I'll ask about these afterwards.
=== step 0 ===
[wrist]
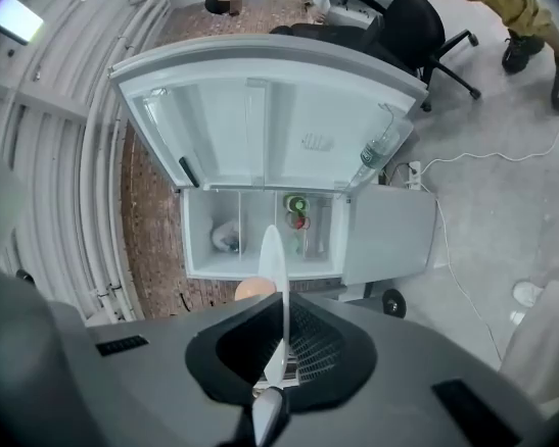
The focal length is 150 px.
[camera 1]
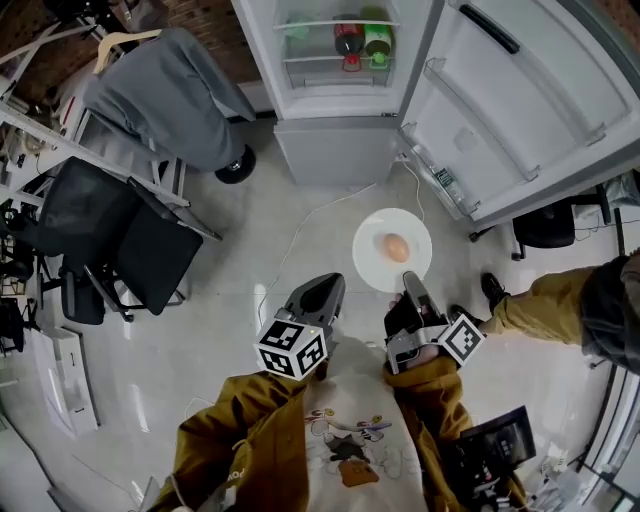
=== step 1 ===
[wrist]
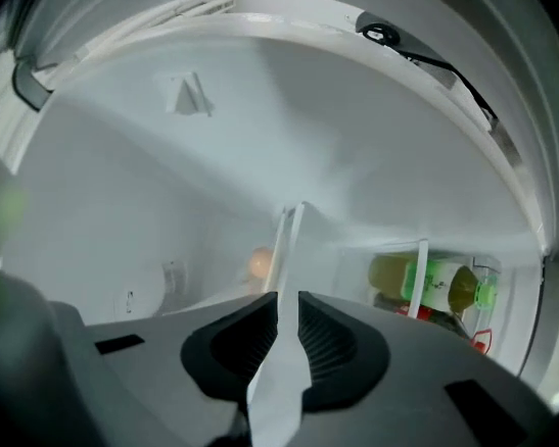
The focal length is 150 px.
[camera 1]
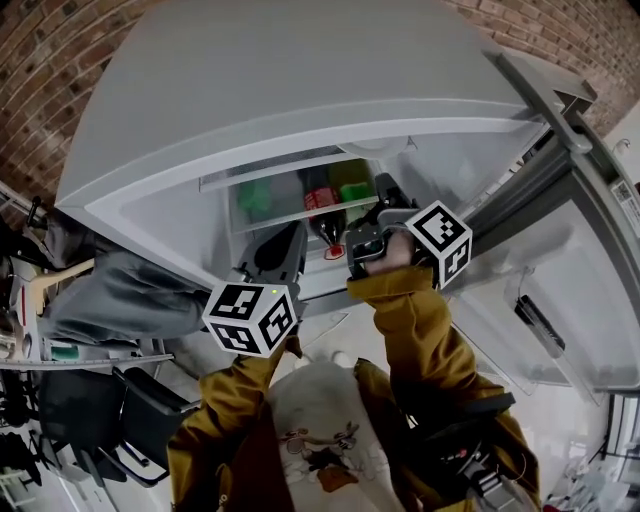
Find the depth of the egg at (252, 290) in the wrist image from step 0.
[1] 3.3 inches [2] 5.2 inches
[2]

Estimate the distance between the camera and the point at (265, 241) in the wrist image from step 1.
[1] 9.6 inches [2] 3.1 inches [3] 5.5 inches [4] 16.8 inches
[4]

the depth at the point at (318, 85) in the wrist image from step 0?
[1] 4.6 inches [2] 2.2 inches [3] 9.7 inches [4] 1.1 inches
[3]

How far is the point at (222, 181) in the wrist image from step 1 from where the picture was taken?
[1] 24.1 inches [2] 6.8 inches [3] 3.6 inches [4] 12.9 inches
[2]

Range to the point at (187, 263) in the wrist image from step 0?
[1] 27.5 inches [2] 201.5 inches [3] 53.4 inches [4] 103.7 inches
[1]

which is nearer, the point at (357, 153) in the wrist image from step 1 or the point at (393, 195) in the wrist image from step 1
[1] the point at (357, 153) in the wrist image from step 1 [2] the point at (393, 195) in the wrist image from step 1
[1]

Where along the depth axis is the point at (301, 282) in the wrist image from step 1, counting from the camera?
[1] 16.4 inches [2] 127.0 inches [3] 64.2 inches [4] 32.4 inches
[1]

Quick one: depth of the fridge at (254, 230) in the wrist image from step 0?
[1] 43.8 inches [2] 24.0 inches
[1]

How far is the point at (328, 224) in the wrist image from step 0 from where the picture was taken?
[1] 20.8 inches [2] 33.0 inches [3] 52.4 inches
[2]

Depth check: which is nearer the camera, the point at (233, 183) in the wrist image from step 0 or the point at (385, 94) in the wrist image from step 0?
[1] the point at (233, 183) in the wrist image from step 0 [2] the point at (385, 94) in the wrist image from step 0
[2]

